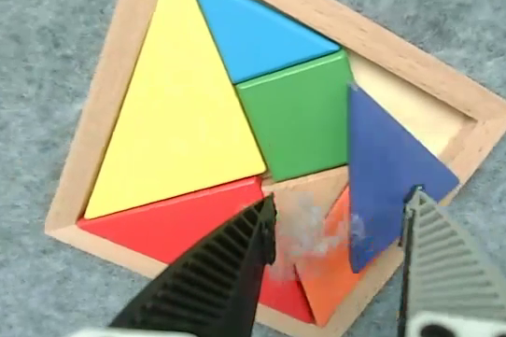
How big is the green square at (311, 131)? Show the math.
Actual size ≈ 3.6 cm
Endpoints: (290, 67), (324, 169)
Size in the image = √((324 - 290)² + (169 - 67)²) = 108 px
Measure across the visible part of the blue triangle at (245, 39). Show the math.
Actual size ≈ 2.2 cm
Endpoints: (228, 72), (264, 5)
Size in the image = √((264 - 228)² + (72 - 5)²) = 76 px
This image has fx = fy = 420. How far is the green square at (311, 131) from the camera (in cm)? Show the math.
Distance = focal length · actual size / size in the image = 420 · 3.6 / 108 = 14.0 cm
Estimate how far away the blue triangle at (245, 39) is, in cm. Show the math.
Distance = focal length · actual size / size in the image = 420 · 2.2 / 76 = 12.2 cm
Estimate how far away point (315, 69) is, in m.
0.126
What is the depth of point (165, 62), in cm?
12.6
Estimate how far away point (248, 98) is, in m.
0.130
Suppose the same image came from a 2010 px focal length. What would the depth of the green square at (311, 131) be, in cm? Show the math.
Distance = focal length · actual size / size in the image = 2010 · 3.6 / 108 = 67.0 cm
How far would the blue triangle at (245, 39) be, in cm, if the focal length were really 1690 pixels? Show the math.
Distance = focal length · actual size / size in the image = 1690 · 2.2 / 76 = 48.9 cm
